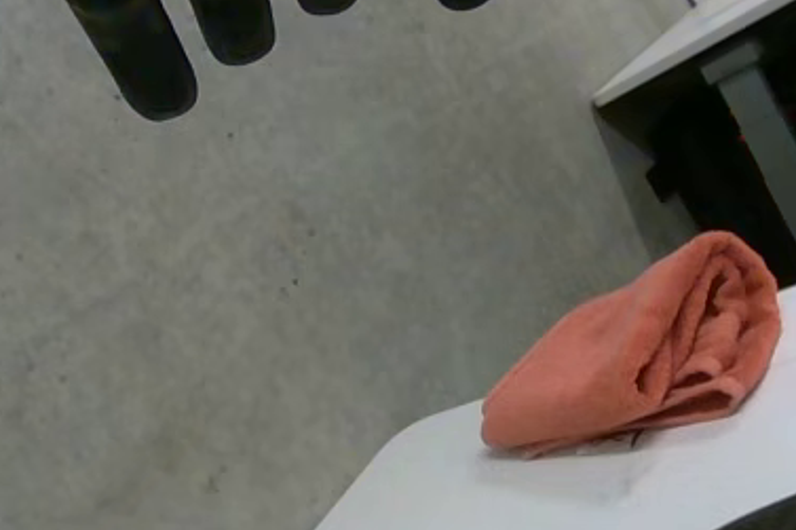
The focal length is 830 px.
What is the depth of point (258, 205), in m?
0.925
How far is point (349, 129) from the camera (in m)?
1.094
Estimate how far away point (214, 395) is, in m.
0.798
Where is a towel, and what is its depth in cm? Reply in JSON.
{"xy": [670, 349], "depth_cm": 59.9}
